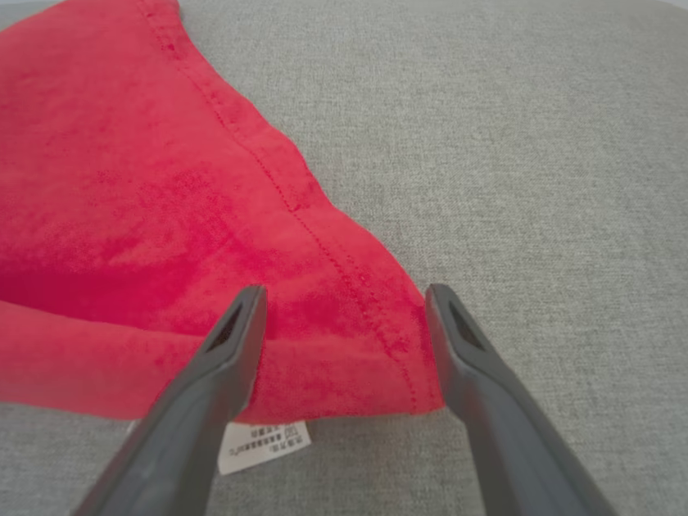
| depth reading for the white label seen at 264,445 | 4.2 in |
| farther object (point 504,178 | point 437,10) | Point 437,10 |
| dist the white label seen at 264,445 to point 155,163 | 4.2 in |
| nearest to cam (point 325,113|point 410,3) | Point 325,113 |
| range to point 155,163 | 5.9 in |
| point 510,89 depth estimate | 7.6 in |
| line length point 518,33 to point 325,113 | 5.5 in |
